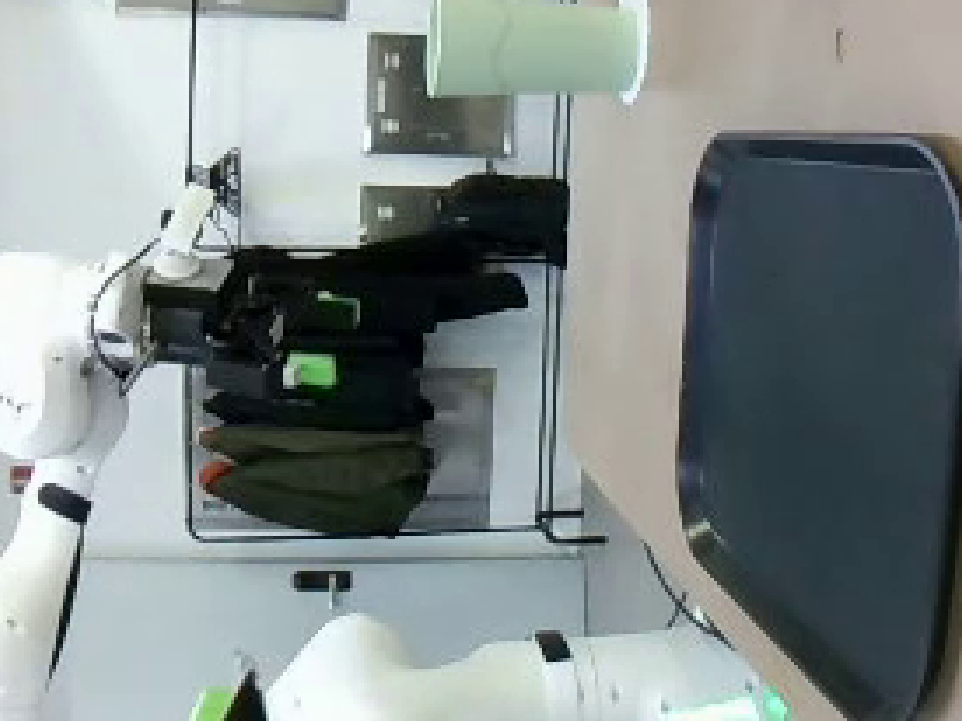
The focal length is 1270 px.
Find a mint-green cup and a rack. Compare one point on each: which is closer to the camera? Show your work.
Mint-green cup: at (491, 43), depth ~ 89.0 cm
Rack: at (554, 516), depth ~ 468.1 cm
Comparison: 89.0 < 468.1
Answer: mint-green cup
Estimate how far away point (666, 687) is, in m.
1.05
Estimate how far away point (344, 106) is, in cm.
424.1
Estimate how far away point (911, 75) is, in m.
0.54
